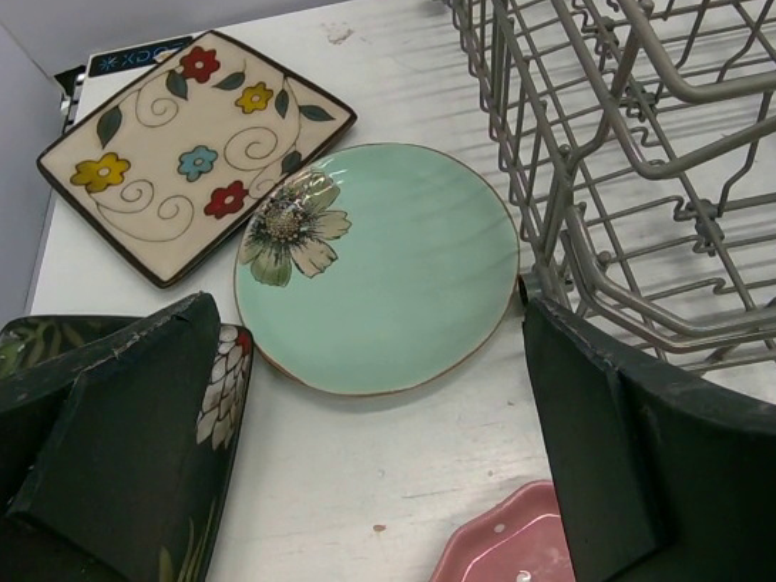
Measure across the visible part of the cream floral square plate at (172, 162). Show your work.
True span ≈ 21.5 cm
Edge pixels: (97, 230), (278, 66)
Apparent span = √((278 - 97)² + (230 - 66)²) = 244 px
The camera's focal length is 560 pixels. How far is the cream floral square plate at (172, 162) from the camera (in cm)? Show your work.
Depth = focal length × true span / apparent span = 560 × 21.5 / 244 = 49.3 cm
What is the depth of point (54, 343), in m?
0.374
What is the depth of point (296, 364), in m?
0.362
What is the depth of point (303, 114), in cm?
48.5
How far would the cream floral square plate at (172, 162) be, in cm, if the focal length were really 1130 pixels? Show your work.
Depth = focal length × true span / apparent span = 1130 × 21.5 / 244 = 99.6 cm
